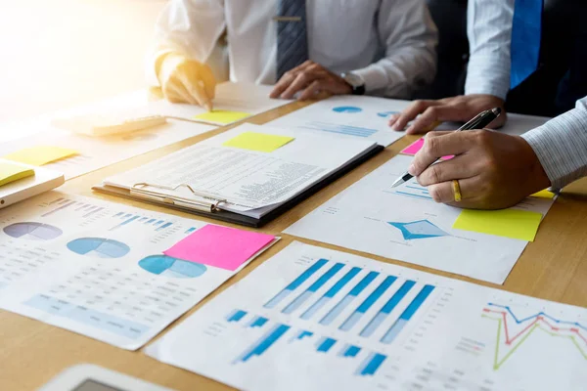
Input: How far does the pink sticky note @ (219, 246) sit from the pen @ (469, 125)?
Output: Approximately 302 mm
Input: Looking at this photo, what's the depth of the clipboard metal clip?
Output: Approximately 885 mm
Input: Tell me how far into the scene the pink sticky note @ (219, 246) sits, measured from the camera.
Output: Approximately 809 mm
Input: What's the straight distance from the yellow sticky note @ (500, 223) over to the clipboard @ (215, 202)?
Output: Approximately 261 mm
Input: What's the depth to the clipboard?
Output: Approximately 871 mm
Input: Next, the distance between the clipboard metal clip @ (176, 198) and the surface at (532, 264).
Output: Approximately 329 mm
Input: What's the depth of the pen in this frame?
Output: Approximately 951 mm
